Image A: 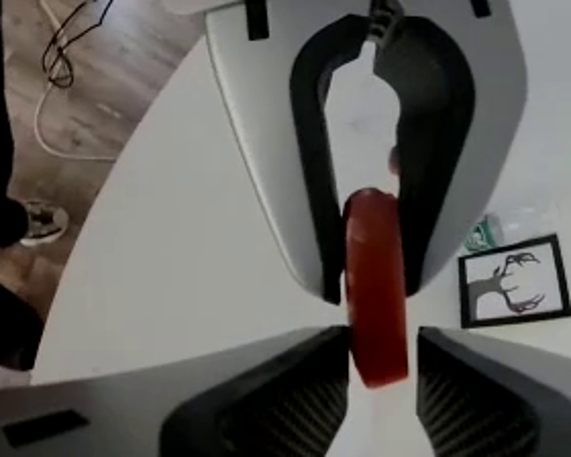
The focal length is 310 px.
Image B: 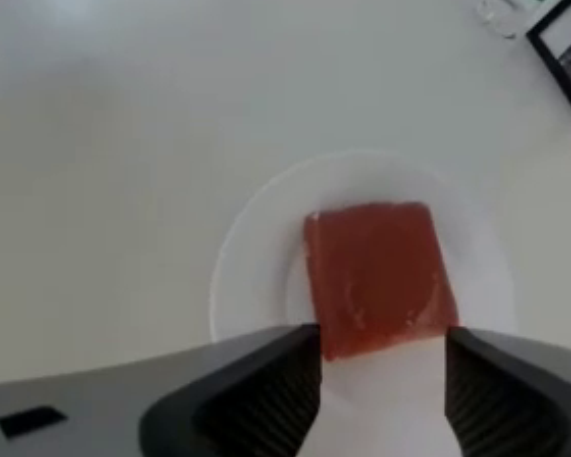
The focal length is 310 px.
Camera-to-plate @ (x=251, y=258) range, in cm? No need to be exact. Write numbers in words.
Fourteen centimetres.
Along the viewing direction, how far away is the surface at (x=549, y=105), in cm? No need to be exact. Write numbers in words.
Twenty-three centimetres.
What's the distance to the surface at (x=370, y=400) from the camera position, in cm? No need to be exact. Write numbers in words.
Thirteen centimetres.
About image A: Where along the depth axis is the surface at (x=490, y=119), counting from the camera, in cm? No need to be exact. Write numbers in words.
Eight centimetres.
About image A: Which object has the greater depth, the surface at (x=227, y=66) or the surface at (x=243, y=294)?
The surface at (x=243, y=294).
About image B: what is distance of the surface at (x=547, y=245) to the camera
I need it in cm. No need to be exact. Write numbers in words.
Seventeen centimetres.
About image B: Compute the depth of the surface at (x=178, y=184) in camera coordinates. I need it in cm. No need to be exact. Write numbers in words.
Fifteen centimetres.
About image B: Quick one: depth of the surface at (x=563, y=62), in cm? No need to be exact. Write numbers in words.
Twenty-four centimetres.
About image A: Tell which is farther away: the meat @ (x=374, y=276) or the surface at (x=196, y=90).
The surface at (x=196, y=90).
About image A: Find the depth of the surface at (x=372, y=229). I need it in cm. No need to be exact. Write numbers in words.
Nine centimetres.
